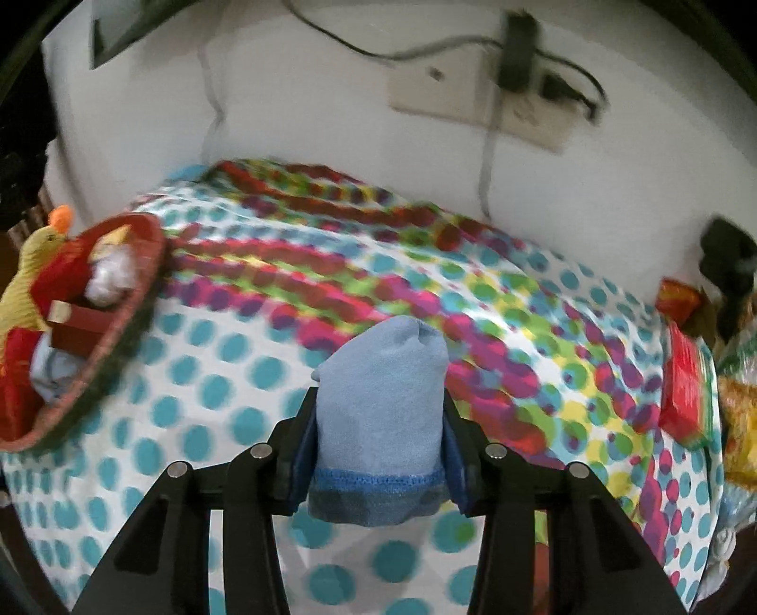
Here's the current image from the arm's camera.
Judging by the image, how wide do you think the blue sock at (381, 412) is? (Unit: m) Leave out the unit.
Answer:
0.043
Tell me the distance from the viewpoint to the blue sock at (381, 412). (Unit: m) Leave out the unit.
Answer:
0.088
